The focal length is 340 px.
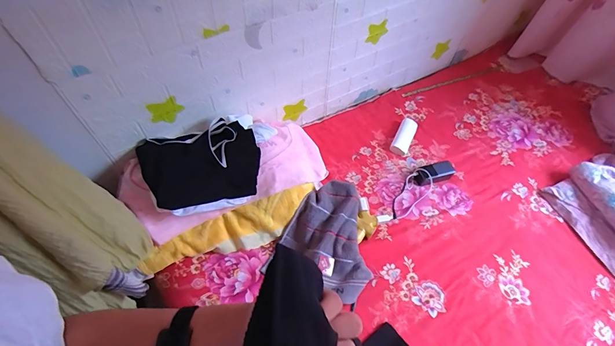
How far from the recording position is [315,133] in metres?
1.236

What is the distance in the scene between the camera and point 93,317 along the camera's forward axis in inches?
14.22

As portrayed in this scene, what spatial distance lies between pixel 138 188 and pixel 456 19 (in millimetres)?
1212

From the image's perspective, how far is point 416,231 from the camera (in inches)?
41.28

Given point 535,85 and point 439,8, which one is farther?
point 535,85

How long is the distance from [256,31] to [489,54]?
119.3 centimetres

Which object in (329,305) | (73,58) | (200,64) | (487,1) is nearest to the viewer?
(329,305)

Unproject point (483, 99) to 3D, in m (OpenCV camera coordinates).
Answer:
(0.718, -0.302, 1.373)

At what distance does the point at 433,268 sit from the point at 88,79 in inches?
39.60

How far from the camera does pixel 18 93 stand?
667 millimetres

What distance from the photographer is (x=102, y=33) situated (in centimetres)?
64.3

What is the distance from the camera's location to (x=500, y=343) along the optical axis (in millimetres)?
876

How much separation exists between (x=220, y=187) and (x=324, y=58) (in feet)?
1.660

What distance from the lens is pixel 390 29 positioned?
3.587ft

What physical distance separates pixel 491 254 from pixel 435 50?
2.558ft

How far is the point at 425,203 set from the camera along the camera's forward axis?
110.2 centimetres

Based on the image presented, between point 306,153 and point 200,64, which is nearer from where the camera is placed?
point 200,64

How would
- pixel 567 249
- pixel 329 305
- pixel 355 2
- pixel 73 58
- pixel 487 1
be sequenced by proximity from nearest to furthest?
1. pixel 329 305
2. pixel 73 58
3. pixel 355 2
4. pixel 567 249
5. pixel 487 1

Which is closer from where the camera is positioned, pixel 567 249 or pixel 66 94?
pixel 66 94

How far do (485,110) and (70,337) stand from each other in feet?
4.759

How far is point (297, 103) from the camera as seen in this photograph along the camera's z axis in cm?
112.0

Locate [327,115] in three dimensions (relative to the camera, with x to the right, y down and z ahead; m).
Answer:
(0.072, -0.207, 1.205)

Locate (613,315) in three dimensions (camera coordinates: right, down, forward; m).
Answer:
(0.858, 0.398, 0.942)
